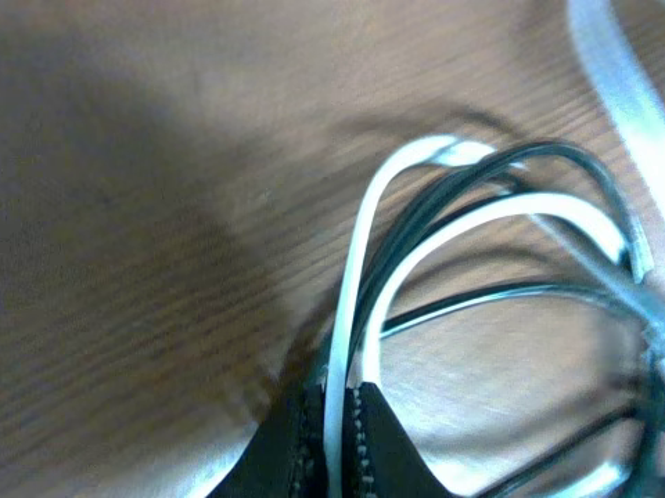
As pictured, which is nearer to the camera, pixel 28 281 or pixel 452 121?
pixel 28 281

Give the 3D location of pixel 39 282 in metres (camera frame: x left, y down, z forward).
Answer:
(0.071, 0.008, 0.108)

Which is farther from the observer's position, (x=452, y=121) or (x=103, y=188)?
(x=452, y=121)

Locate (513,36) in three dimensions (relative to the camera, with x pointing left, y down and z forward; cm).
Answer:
(-6.2, -7.3, 15.4)

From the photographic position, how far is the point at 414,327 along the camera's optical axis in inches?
5.32

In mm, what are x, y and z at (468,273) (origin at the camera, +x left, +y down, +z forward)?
(-43, 8, 141)

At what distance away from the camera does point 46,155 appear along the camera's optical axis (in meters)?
0.11

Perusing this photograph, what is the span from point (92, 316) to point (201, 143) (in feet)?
0.17

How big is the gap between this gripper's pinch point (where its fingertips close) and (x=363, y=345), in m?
0.03

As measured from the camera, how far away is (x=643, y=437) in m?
0.16

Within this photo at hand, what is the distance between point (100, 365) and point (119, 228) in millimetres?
34

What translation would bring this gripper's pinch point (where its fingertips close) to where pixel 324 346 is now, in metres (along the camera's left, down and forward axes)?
(0.002, -0.007, 0.031)

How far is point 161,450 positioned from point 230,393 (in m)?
0.02

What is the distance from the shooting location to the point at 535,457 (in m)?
0.14

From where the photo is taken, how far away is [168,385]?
11.5 centimetres

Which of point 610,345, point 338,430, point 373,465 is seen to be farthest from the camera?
point 610,345

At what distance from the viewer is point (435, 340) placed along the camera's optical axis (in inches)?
5.41

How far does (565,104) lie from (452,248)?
7.1 cm

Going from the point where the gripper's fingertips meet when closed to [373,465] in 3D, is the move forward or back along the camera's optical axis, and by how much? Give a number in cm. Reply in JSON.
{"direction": "back", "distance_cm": 3.3}

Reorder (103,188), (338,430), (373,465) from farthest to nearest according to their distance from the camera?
(103,188) → (338,430) → (373,465)

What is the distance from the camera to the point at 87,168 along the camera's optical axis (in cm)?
11.3

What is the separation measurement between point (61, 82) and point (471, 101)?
11.9 cm

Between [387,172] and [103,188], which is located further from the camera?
[387,172]

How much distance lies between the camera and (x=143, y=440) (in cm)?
11.3

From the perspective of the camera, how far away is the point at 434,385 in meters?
0.14

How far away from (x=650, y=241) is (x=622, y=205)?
2.1cm

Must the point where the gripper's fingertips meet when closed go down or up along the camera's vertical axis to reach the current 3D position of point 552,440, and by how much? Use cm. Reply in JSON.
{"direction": "down", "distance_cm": 2.9}
